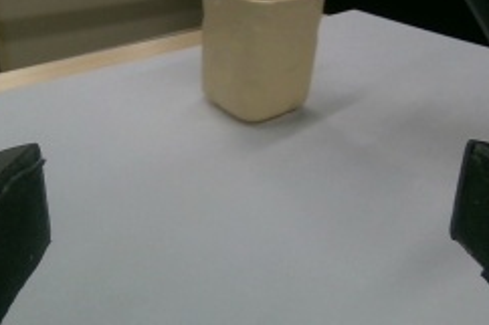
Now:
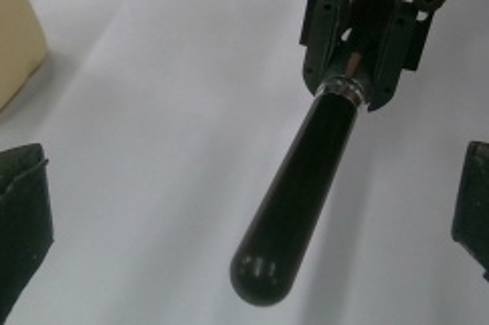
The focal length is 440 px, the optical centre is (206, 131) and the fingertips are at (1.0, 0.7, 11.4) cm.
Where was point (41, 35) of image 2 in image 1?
[308, 89]
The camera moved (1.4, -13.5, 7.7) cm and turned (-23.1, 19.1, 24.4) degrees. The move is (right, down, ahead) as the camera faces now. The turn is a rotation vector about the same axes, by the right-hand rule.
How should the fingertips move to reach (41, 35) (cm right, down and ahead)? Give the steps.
Same point in image 1: (308, 89)
Lens distortion: small
Corrected for the turn = (308, 89) rotated by (23.1, -19.1, -24.4) degrees = (94, -115)
Shift in y = -115 - 35 = -150 px
Pixels from centre = -115 - 131 = -246 px
Depth = (focal length * move down - pixels from centre * move ahead) / shift = (440 * (-13.5) - (-246) * 7.7) / (-150) = (-5940 - (-1894.2)) / (-150) = -4045.8 / (-150) = 27.0 cm
Right of the camera = (x - centre x) * depth / focal length = (41 - 206) * 27.0 / 440 = -10.1 cm
Down from the camera = (y - centre y) * depth / focal length = (35 - 131) * 27.0 / 440 = -5.9 cm
From the fingertips = (right, down, depth) - fingertips = (-10.1, -5.9, 27.0) - (1.0, 0.7, 11.4) = (-11.1, -6.6, 15.6) cm
Between the fingers? no
